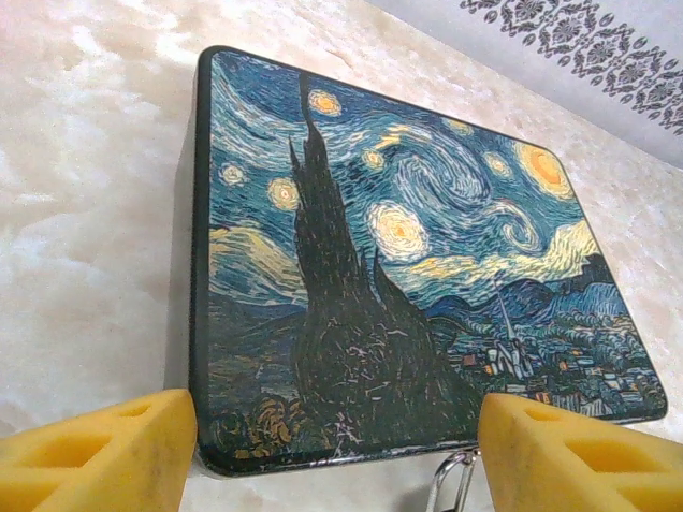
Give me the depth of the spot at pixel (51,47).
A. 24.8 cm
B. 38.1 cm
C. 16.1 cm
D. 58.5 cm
A
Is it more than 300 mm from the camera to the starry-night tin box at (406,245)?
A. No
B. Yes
A
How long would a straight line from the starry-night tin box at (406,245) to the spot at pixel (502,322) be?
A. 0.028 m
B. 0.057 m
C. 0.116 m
B
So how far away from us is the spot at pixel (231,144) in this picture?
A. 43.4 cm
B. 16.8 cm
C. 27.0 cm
B
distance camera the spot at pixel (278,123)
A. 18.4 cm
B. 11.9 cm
A
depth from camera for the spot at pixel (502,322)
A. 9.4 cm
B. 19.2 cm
B
